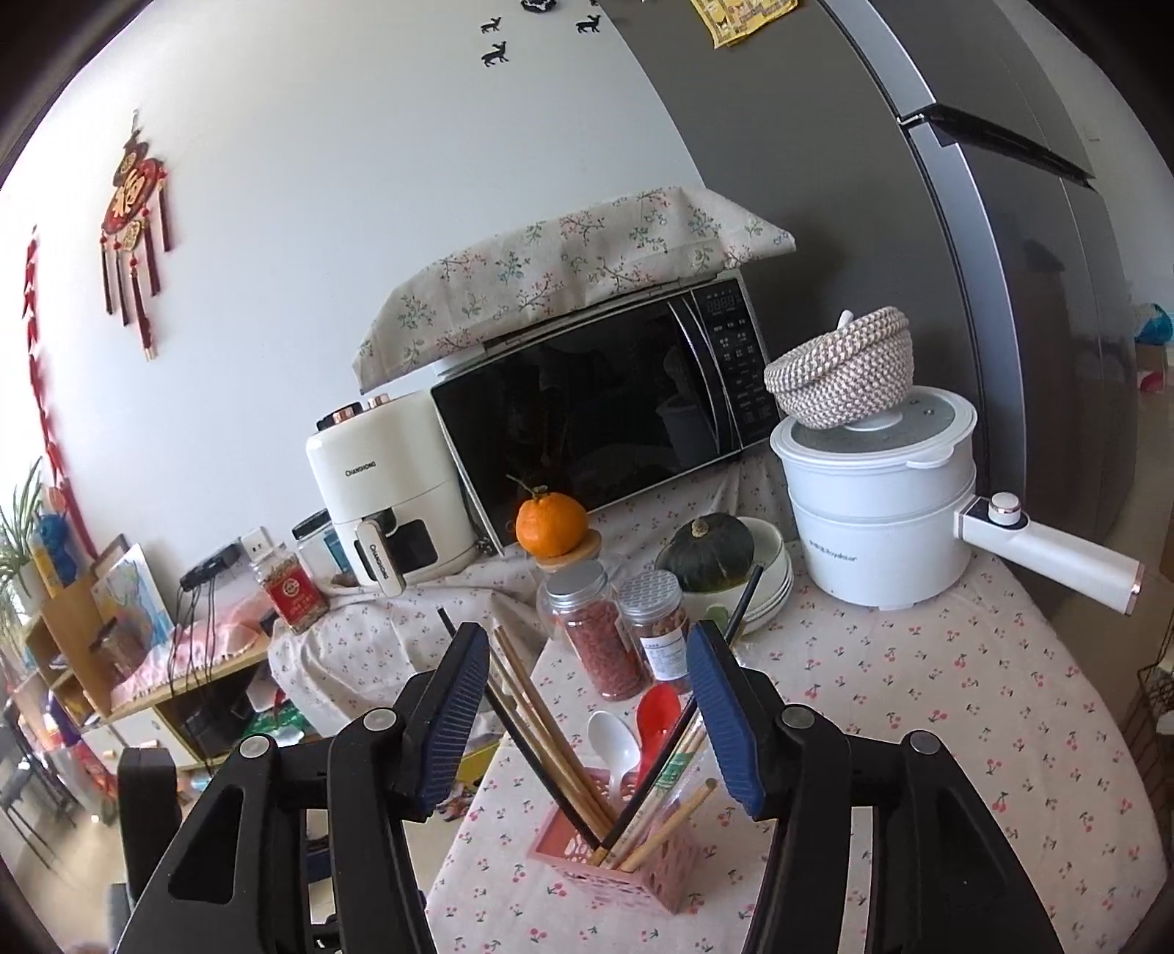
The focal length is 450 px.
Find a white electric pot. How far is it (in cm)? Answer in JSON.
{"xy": [890, 518], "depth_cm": 34.2}
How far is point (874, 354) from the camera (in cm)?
33.0
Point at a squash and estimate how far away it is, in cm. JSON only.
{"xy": [552, 521], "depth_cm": 49.3}
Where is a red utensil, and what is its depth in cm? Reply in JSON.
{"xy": [658, 710], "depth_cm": 23.2}
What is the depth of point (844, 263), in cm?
51.9
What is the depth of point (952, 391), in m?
0.434
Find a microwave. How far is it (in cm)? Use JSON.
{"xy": [613, 398], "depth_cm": 57.5}
